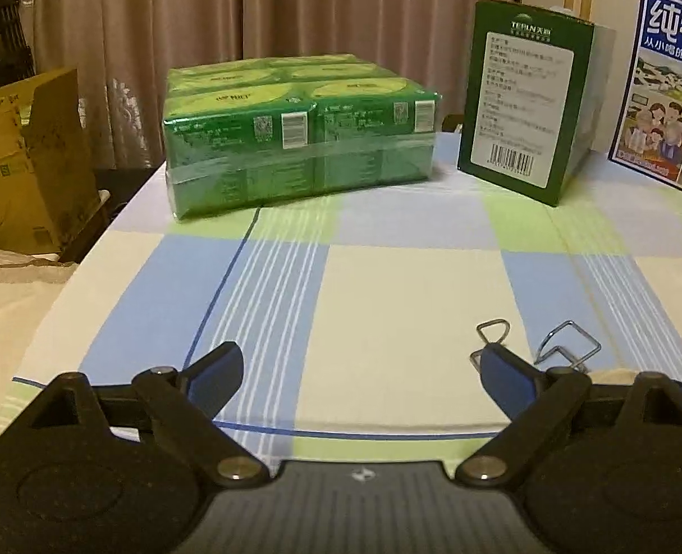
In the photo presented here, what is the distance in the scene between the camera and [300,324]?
0.278 m

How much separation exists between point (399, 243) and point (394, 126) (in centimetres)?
11.9

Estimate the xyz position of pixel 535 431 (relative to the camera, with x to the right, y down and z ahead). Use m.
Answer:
(0.037, 0.030, 0.070)

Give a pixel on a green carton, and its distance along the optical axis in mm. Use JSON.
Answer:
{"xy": [531, 97], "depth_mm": 362}

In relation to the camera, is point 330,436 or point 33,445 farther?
point 330,436

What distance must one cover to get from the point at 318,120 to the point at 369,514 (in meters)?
0.345

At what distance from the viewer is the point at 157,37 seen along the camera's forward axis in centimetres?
117.1

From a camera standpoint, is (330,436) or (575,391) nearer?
(575,391)

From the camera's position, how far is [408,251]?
0.341m

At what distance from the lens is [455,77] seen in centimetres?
124.0

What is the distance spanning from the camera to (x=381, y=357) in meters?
0.257

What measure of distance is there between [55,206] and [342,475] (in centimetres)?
103.7

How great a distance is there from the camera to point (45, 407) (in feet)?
0.237

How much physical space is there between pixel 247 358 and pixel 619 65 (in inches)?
26.76

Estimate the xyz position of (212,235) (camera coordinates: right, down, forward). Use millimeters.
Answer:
(-112, -35, 352)

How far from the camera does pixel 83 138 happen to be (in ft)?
3.012

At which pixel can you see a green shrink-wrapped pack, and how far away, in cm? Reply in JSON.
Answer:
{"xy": [296, 136], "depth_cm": 35.2}

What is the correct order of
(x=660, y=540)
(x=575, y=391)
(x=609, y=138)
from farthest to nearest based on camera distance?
1. (x=609, y=138)
2. (x=575, y=391)
3. (x=660, y=540)

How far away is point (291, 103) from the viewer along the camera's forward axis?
34.3cm
